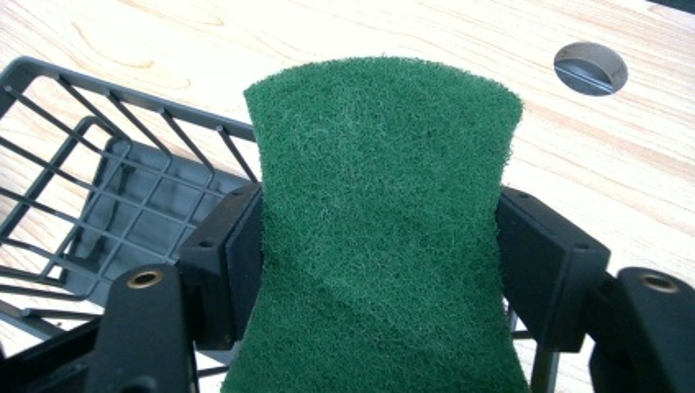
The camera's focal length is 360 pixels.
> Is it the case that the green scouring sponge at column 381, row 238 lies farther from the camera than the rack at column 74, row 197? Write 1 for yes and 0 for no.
0
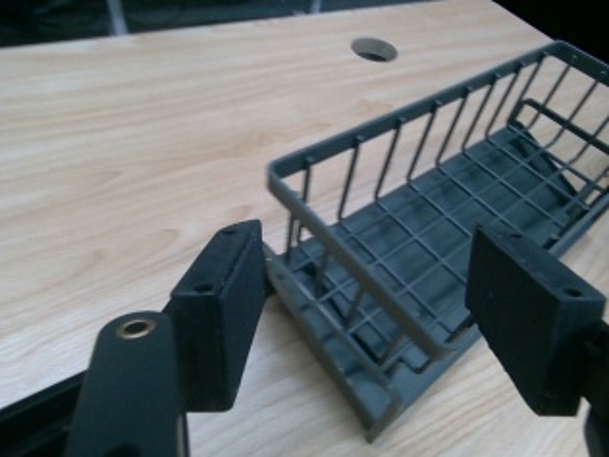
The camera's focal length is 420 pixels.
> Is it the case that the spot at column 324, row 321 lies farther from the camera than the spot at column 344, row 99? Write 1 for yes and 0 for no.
0
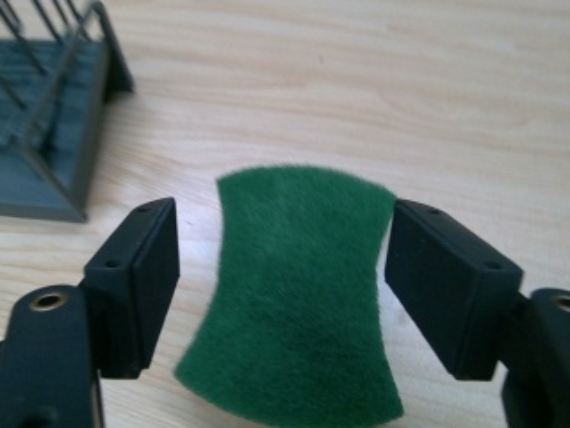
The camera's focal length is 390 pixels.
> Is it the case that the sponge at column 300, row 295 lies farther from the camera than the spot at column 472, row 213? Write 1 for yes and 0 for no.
0
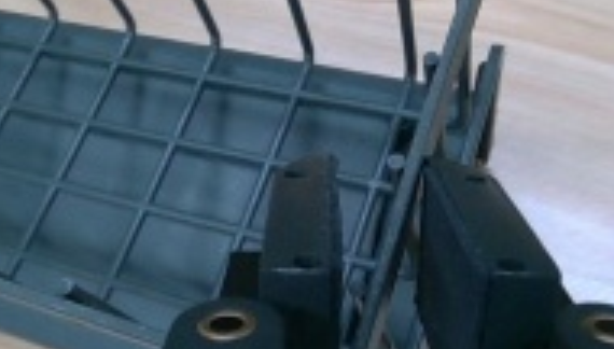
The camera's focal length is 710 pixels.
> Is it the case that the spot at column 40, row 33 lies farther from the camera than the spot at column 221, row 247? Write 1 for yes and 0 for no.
1
